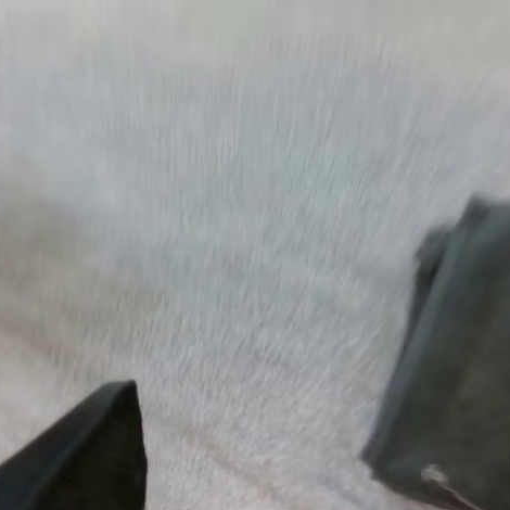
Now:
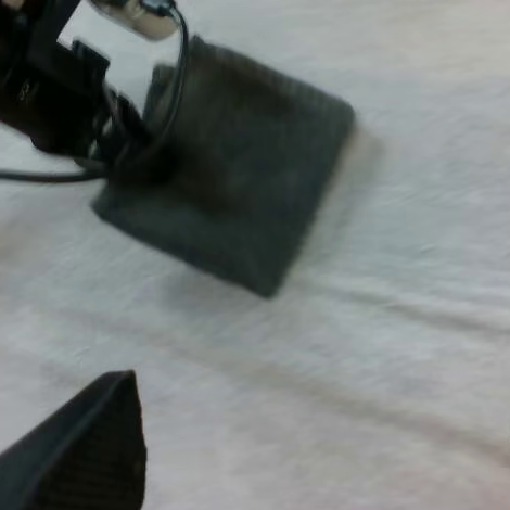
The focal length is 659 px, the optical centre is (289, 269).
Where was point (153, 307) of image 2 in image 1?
[189, 386]
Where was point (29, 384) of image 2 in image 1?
hidden
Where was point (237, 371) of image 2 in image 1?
[288, 495]
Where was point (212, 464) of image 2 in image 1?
out of view
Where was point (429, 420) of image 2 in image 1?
out of view
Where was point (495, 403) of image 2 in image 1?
out of view
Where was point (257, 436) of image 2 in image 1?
out of view
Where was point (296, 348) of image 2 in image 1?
[367, 480]
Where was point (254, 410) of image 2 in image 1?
out of view
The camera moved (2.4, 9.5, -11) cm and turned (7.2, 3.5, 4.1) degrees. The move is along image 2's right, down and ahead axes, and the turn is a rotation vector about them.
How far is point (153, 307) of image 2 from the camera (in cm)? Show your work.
Match in image 1: (189, 386)
Lens distortion: small
Without the rotation = (189, 386) rotated by (-7.2, -3.5, -4.1) degrees = (156, 484)
Disparity in y = 484 - 307 = 177 px
Pixels from centre = 484 - 269 = 215 px
Depth = (focal length * move down - pixels from centre * move ahead) / disparity = (659 * 9.5 - 215 * (-11)) / 177 = (6260.5 - (-2365)) / 177 = 8625.5 / 177 = 48.7 cm
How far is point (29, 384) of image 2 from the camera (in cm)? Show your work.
Match in image 1: hidden, so can't triangulate
Depth: about 50.4 cm
